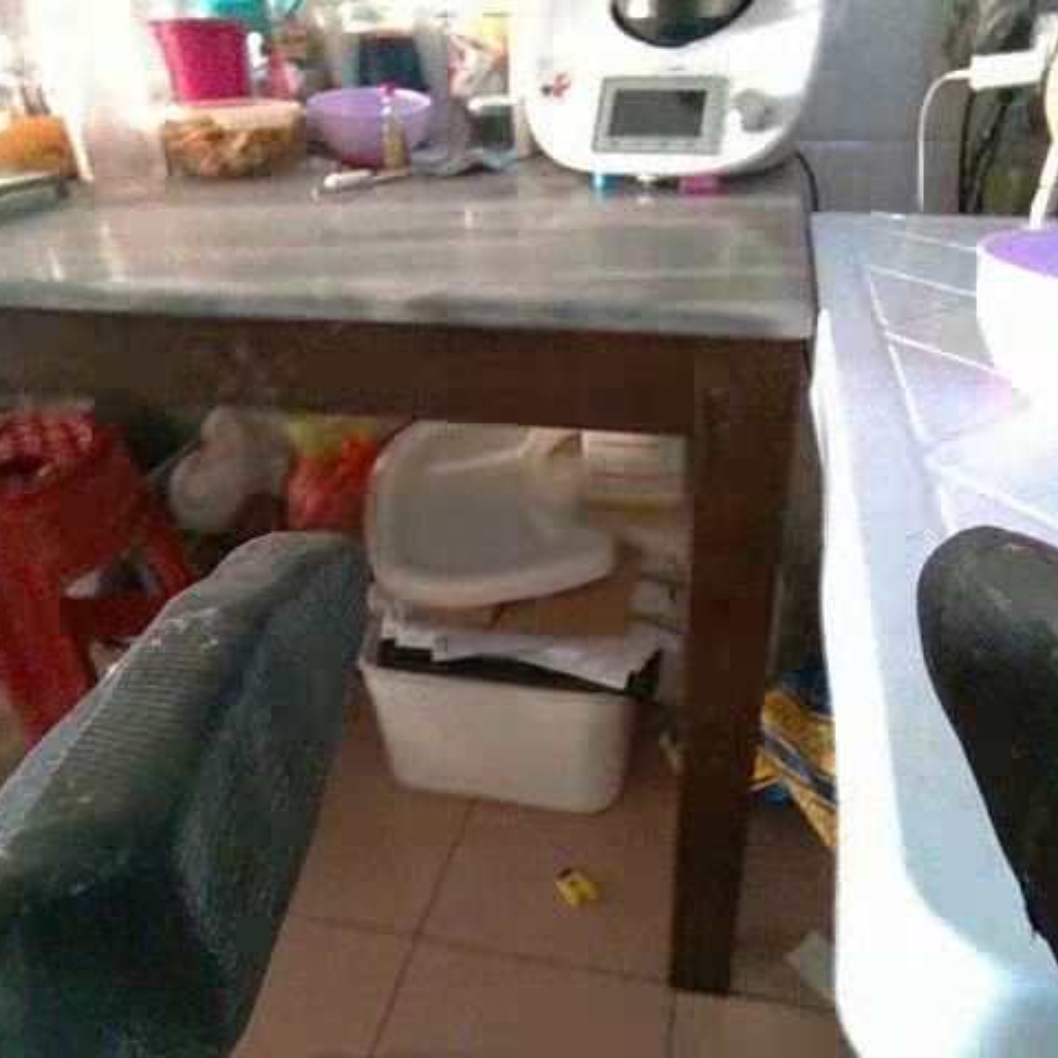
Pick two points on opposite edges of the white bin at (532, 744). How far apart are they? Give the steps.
True size ≈ 30.3 cm
Edge pixels: (375, 708), (627, 766)
Size in pixels = √((627 - 375)² + (766 - 708)²) = 259 px
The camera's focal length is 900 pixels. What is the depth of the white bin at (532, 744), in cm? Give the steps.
Distance from the camera = focal length · true size / size in pixels = 900 · 30.3 / 259 = 105.3 cm
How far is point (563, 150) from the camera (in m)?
0.862
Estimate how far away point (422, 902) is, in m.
0.997
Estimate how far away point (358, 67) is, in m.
1.109
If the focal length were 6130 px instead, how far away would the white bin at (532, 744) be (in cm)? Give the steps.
Distance from the camera = focal length · true size / size in pixels = 6130 · 30.3 / 259 = 717.1 cm
